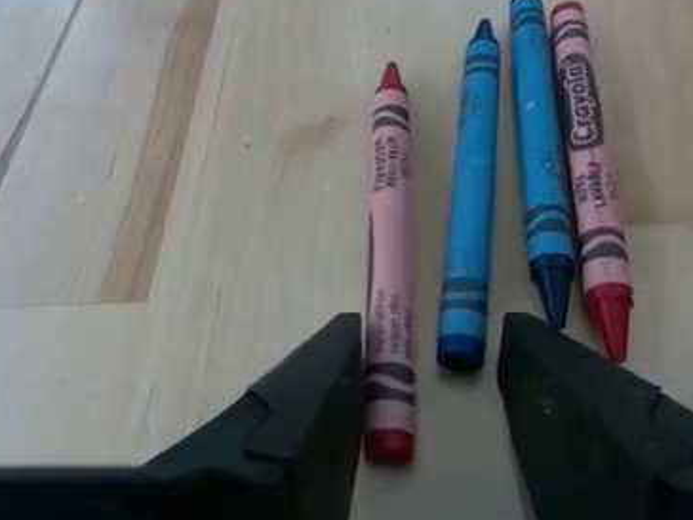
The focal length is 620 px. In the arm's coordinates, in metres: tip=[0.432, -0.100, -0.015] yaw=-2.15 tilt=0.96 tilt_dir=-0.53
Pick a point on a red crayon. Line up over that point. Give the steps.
Red crayon: at (387, 256)
Going straight down, the gripper lands at: (437, 341)
Offset right in the picture ≈ -0.009 m
Offset up in the picture ≈ 0.017 m
Picture right, in the arm's axes = (cos(yaw), sin(yaw)) = (cos(-2.15), sin(-2.15)) = (-0.547, -0.837)
Picture up, in the arm's axes = (-sin(yaw), cos(yaw)) = (0.837, -0.547)
Move = offset right × picture right + offset up × picture up = -0.009 × (-0.547, -0.837) + 0.017 × (0.837, -0.547) = (0.019, -0.002) m
New position = tip + move = (0.432, -0.100) + (0.019, -0.002) = (0.451, -0.102) m
Distance to move = √(0.019² + (-0.002)²) = 0.019 m
Already lined up (within 0.02 m)? 0.019 < 0.02, so yes
